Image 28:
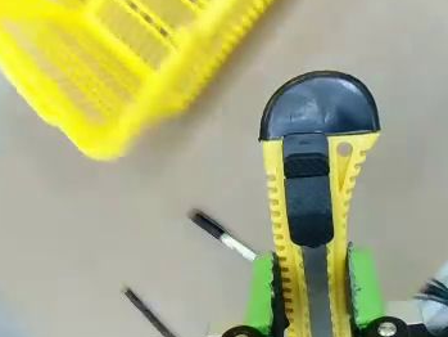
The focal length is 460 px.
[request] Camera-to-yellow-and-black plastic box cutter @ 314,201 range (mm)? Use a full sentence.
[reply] The camera is 136 mm from the yellow-and-black plastic box cutter @ 314,201.
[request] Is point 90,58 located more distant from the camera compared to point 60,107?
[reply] Yes.
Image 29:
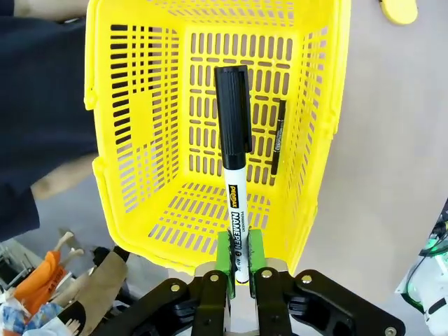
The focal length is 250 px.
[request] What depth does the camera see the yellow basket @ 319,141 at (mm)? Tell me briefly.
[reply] Roughly 210 mm.
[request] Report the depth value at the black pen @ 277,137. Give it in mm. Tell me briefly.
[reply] Estimated at 394 mm.
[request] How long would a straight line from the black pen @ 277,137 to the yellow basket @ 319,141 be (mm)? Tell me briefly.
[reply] 187 mm or so.
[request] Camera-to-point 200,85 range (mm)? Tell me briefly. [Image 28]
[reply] It's 522 mm away.
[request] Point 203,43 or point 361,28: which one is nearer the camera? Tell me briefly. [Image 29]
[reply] That would be point 361,28.
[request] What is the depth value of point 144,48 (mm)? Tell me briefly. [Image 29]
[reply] I'd estimate 300 mm.
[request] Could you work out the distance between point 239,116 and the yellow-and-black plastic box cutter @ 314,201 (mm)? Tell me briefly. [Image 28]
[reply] Roughly 414 mm in a straight line.
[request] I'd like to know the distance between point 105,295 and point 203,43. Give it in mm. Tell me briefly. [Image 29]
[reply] It's about 1740 mm.
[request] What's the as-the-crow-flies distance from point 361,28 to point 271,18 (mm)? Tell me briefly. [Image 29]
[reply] They're about 149 mm apart.
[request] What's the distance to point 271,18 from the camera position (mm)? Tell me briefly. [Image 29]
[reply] 285 mm, roughly.
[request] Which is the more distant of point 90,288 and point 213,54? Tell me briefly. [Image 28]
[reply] Farther: point 90,288
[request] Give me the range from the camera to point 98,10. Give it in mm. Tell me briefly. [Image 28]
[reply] It's 574 mm away.
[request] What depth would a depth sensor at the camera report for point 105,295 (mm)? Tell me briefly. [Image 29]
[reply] Roughly 1507 mm.
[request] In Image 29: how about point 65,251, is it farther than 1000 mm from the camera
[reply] Yes.
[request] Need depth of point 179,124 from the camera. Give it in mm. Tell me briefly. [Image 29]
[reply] About 432 mm from the camera.
